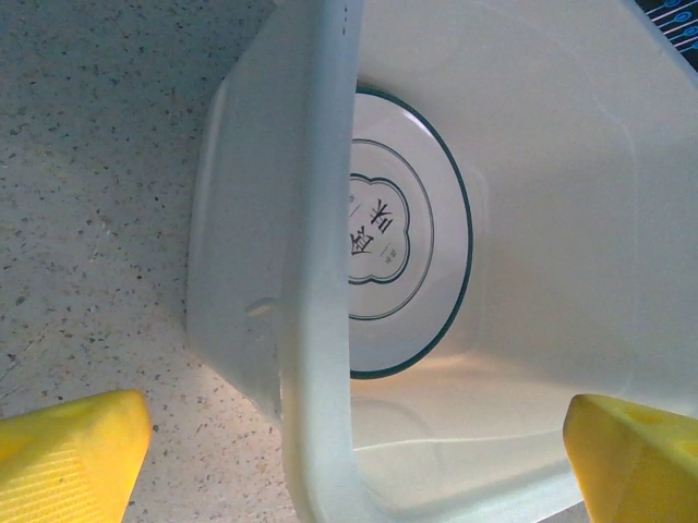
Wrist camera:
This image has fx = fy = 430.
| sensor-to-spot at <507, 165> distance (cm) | 38.6 |
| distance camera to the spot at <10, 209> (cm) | 20.1 |
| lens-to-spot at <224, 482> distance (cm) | 26.0 |
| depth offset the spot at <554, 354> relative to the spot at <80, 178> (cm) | 13.8 |
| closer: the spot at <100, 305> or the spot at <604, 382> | spot at <100, 305> |
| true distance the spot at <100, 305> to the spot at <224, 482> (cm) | 13.1 |
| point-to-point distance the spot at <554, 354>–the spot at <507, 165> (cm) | 17.2 |
